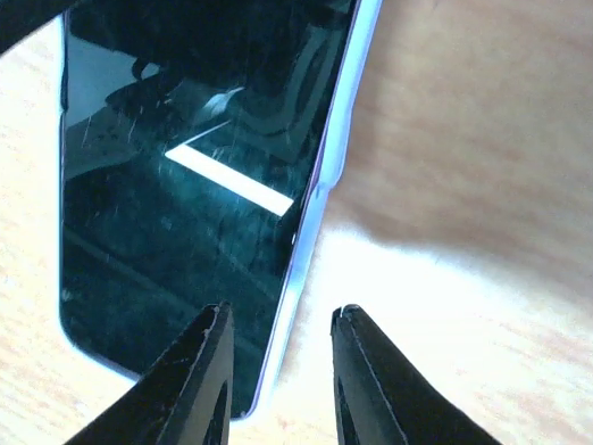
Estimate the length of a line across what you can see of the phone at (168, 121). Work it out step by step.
Actual span ≈ 7.8 cm
Endpoints: (61, 95), (342, 165)
Span in the image = √((342 - 61)² + (165 - 95)²) = 290 px
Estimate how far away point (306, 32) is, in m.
0.096
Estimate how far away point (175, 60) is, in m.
0.107
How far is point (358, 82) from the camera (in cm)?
10.1
